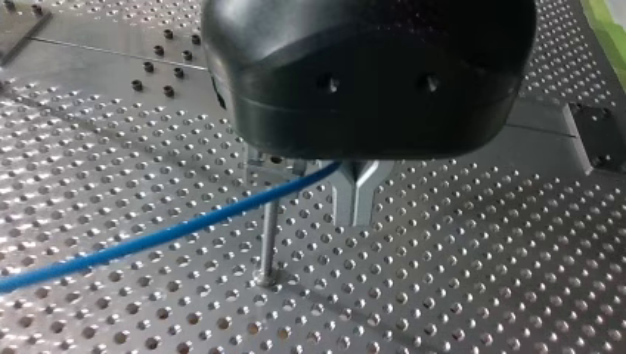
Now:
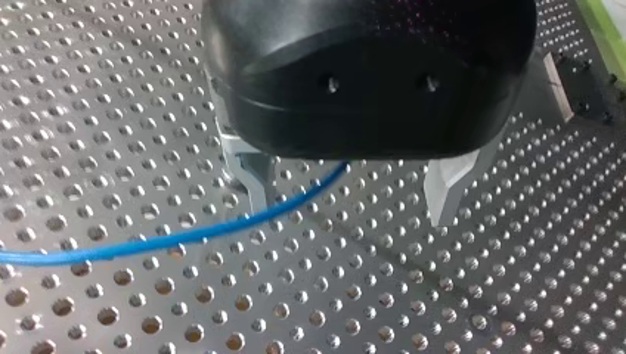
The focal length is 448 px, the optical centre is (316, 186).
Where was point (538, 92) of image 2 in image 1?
[555, 148]
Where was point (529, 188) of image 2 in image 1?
[545, 253]
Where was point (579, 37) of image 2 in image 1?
[600, 79]
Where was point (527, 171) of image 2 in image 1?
[544, 236]
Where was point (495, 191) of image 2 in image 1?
[510, 260]
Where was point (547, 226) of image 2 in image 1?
[564, 292]
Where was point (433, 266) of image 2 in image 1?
[448, 346]
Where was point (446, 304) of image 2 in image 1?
out of view
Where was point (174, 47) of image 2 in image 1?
[212, 161]
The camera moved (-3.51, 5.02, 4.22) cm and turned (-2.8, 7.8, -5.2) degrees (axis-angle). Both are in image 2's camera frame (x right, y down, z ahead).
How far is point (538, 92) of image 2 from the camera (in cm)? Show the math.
In image 1: (555, 148)
Lens distortion: small
Corrected for the turn = (555, 148) rotated by (2.8, -7.8, 5.2) degrees = (486, 147)
Disparity in y = 147 − 92 = 55 px
Pixels from centre = 147 − 186 = -39 px
Depth = (focal length × move down − pixels from centre × move ahead) ÷ disparity = (448 × 5.02 − (-39) × 4.22) ÷ 55 = (2248.96 − (-164.58)) ÷ 55 = 2413.54 ÷ 55 = 43.9 cm
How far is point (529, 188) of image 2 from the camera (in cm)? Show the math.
In image 1: (545, 253)
Lens distortion: small
Corrected for the turn = (545, 253) rotated by (2.8, -7.8, 5.2) degrees = (466, 244)
Disparity in x = 466 − 529 = -63 px
Pixels from centre = 466 − 316 = 150 px
Depth = (focal length × move right − pixels from centre × move ahead) ÷ disparity = (448 × (-3.51) − 150 × 4.22) ÷ (-63) = (-1572.48 − 633) ÷ (-63) = -2205.48 ÷ (-63) = 35.0 cm
